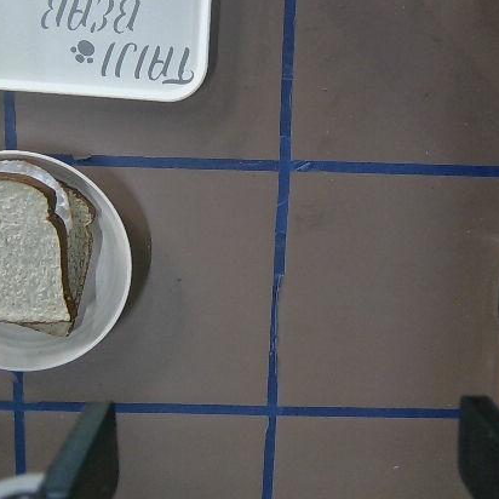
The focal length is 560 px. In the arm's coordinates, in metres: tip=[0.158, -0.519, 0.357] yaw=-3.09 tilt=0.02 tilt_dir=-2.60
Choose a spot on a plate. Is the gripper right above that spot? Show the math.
Plate: at (6, 346)
Where the gripper would land: (248, 232)
Offset right in the image ≈ -0.223 m
Offset up in the image ≈ -0.100 m
Image right, in the arm's axes = (cos(yaw), sin(yaw)) = (cos(-3.09), sin(-3.09)) = (-0.999, -0.052)
Image up, in the arm's axes = (-sin(yaw), cos(yaw)) = (0.052, -0.999)
Move = offset right · image right + offset up · image up = -0.223 · (-0.999, -0.052) + (-0.100) · (0.052, -0.999) = (0.218, 0.111) m
New position = tip + move = (0.158, -0.519) + (0.218, 0.111) = (0.376, -0.408) m
Distance to move = √(0.218² + 0.111²) = 0.245 m
Lined up (within 0.02 m)? 0.245 ≥ 0.02, so no
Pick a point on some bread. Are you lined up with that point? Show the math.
Bread: at (4, 235)
Where the gripper would land: (248, 232)
Offset right in the image ≈ -0.203 m
Offset up in the image ≈ 0.008 m
Image right, in the arm's axes = (cos(yaw), sin(yaw)) = (cos(-3.09), sin(-3.09)) = (-0.999, -0.052)
Image up, in the arm's axes = (-sin(yaw), cos(yaw)) = (0.052, -0.999)
Move = offset right · image right + offset up · image up = -0.203 · (-0.999, -0.052) + 0.008 · (0.052, -0.999) = (0.203, 0.003) m
New position = tip + move = (0.158, -0.519) + (0.203, 0.003) = (0.361, -0.516) m
Distance to move = √(0.203² + 0.003²) = 0.203 m
Lined up (within 0.02 m)? 0.203 ≥ 0.02, so no
